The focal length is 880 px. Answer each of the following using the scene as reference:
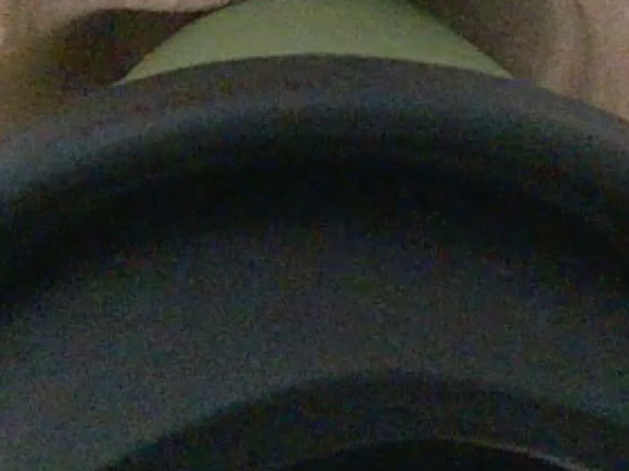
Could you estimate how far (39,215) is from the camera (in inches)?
2.56

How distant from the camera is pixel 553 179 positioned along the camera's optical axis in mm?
64

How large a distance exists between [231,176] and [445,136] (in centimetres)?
1.6

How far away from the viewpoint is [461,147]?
0.06 meters

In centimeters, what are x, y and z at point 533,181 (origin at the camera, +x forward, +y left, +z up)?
(6.5, -1.6, 0.4)

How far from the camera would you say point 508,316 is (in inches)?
2.30

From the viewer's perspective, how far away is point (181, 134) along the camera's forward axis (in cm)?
6.1

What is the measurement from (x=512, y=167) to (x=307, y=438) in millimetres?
24

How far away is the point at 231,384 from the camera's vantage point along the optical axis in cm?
5.4

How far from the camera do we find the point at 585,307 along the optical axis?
2.47 inches

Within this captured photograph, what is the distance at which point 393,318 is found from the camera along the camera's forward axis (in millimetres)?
56

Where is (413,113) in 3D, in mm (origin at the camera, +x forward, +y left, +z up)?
(61, -7, 9)

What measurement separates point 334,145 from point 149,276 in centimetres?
1.6

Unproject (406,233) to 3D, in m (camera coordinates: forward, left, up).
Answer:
(0.062, -0.006, 0.000)

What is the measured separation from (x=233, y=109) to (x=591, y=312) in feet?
0.10

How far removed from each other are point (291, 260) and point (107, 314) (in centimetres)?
1.3

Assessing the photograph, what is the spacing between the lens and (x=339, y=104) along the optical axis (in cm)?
6.1
